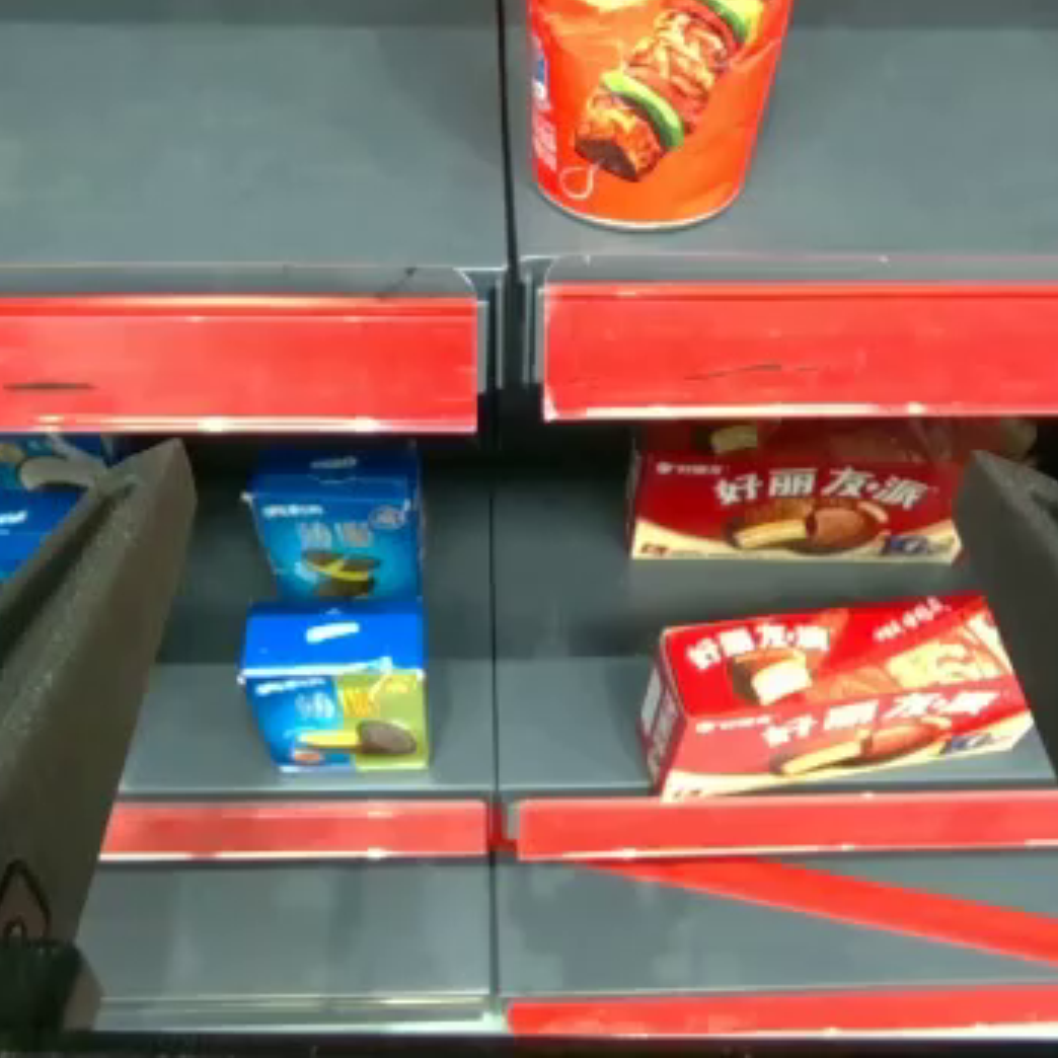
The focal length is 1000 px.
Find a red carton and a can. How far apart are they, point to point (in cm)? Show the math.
Red carton: at (822, 694), depth ≈ 52.9 cm
Can: at (658, 34), depth ≈ 24.7 cm
Difference in the image plane ≈ 25.2 cm
Depth difference = 52.9 - 24.7 = 28.2 cm
Straight-line distance = sqrt(difference in the image plane^2 + depth difference^2) = sqrt(25.2^2 + 28.2^2) = 37.8 cm
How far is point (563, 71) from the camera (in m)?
0.26
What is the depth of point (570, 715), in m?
0.62
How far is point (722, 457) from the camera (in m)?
0.62
